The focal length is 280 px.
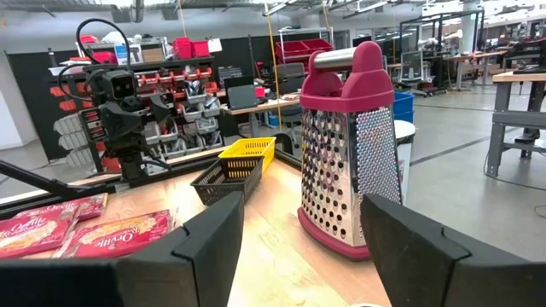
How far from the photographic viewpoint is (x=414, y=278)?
0.234 ft

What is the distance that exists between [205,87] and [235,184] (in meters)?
1.922

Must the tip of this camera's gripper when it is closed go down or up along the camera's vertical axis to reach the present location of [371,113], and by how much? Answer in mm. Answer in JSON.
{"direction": "up", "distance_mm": 64}

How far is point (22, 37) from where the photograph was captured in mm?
3927

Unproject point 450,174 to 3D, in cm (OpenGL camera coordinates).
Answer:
(145.8, -15.5, -227.0)

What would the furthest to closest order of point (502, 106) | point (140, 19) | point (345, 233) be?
point (140, 19), point (502, 106), point (345, 233)

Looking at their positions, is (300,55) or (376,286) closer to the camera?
(376,286)

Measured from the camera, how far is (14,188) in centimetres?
279.6

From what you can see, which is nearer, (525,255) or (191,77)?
(525,255)

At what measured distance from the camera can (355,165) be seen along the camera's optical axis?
1.009 feet

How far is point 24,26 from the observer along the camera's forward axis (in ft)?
12.907

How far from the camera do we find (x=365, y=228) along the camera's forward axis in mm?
99

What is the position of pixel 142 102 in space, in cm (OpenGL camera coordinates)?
(-26.3, 10.5, -54.4)

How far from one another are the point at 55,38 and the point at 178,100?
343.8 centimetres

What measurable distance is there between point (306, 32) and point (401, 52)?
70.02 inches

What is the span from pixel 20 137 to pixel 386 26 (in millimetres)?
6307

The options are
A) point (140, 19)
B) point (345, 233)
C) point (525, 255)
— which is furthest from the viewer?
point (140, 19)

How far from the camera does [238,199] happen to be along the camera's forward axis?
9.6 cm

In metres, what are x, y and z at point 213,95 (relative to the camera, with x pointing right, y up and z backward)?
(-0.499, 0.498, -2.260)

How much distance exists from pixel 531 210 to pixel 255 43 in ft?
13.374

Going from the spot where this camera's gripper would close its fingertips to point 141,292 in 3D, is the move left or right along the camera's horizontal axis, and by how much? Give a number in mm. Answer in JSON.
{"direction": "left", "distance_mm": 30}

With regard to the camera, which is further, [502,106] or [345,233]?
[502,106]

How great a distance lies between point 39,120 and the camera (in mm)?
3483

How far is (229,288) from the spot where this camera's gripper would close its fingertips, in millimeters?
41

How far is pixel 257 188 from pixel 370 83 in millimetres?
365

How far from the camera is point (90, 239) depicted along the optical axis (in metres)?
0.430

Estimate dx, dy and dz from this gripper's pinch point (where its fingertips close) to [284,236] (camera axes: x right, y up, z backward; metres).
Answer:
(0.004, -0.101, -0.299)
